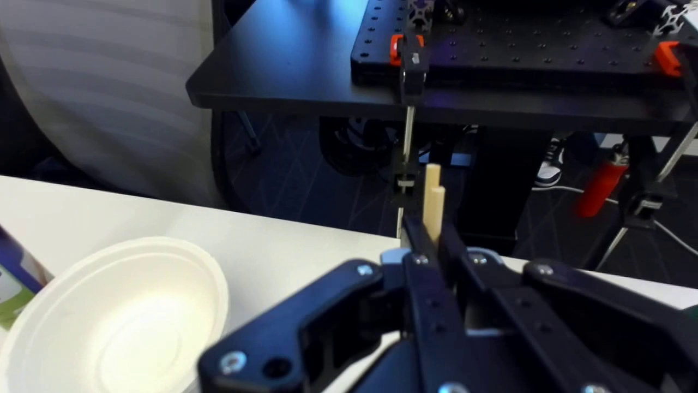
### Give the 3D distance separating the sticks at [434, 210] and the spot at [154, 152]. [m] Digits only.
0.658

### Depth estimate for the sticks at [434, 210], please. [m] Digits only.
0.160

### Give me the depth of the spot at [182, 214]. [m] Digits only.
0.430

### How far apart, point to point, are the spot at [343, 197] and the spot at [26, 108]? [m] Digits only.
0.976

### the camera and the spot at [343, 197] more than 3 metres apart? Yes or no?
no

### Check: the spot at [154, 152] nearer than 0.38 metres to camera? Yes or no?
no

